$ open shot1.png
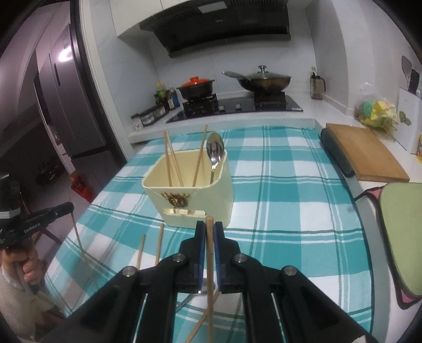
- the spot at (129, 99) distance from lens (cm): 86.9
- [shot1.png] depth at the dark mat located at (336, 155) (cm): 36.4
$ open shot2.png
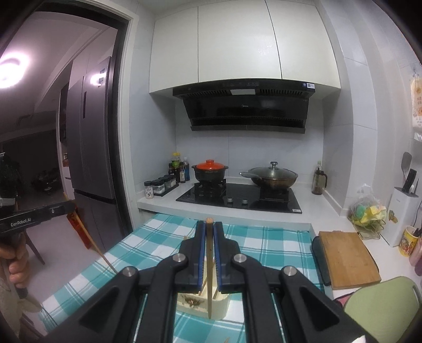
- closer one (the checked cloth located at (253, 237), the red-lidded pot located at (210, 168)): checked cloth
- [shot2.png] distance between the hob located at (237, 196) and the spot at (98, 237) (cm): 138.0
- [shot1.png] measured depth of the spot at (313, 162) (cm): 42.5
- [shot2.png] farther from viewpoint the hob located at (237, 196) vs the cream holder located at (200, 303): hob
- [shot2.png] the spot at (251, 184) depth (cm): 126.9
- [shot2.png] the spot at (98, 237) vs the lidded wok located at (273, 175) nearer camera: lidded wok located at (273, 175)
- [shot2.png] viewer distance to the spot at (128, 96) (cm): 78.8
